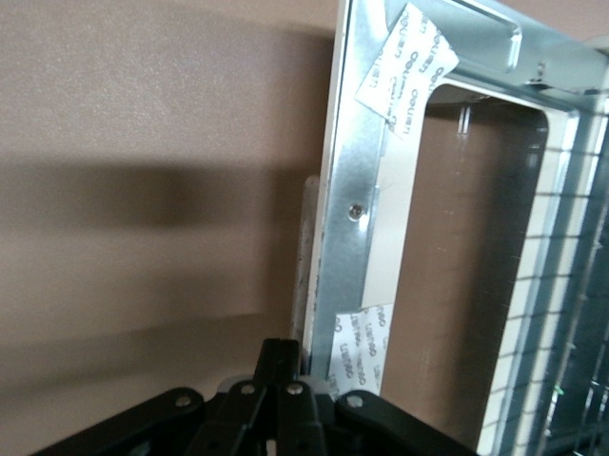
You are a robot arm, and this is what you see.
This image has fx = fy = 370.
<question>Looking at this photo, what's the depth of pixel 348,327? (Unit: cm) Just the number.</question>
<answer>13.5</answer>
<question>Looking at this photo, what's the depth of the steel bar handle at 302,246? (Unit: cm) Just the number.</question>
<answer>16.1</answer>
<question>Looking at this photo, what's the depth of pixel 94,131? (Unit: cm) Just the number.</question>
<answer>14.9</answer>
<question>Looking at this photo, what's the depth of pixel 313,78? (Unit: cm) Just the number.</question>
<answer>17.8</answer>
<question>Looking at this photo, what's the depth of pixel 311,65? (Unit: cm) Just the number.</question>
<answer>17.6</answer>
